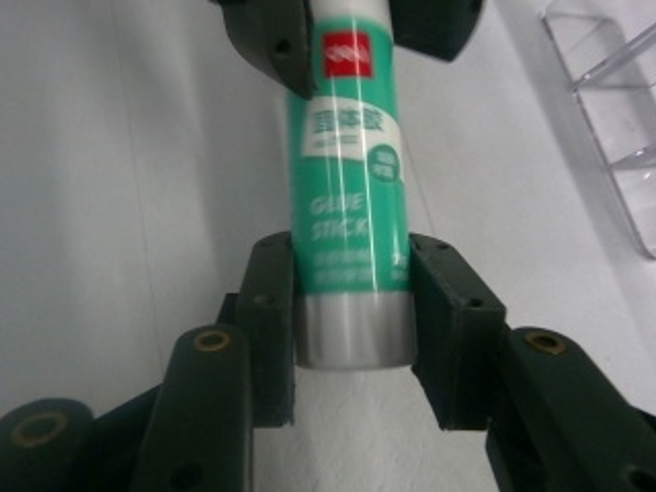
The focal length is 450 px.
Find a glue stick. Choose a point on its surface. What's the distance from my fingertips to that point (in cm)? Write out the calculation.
Where the fingertips would meet: at (346, 271), depth ≈ 11.2 cm
Glue stick: at (355, 306), depth ≈ 7.5 cm
Ahead = object depth - fingertip depth = 7.5 - 11.2 = -3.7 cm
Right of the fingertips ≈ -0.1 cm
Down from the fingertips ≈ 0.4 cm
Straight-line distance = sqrt(ahead^2 + right^2 + down^2) = sqrt((-3.7)^2 + (-0.1)^2 + 0.4^2) = 3.7 cm
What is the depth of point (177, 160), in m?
0.129
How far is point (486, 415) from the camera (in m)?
0.072
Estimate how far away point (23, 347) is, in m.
0.103
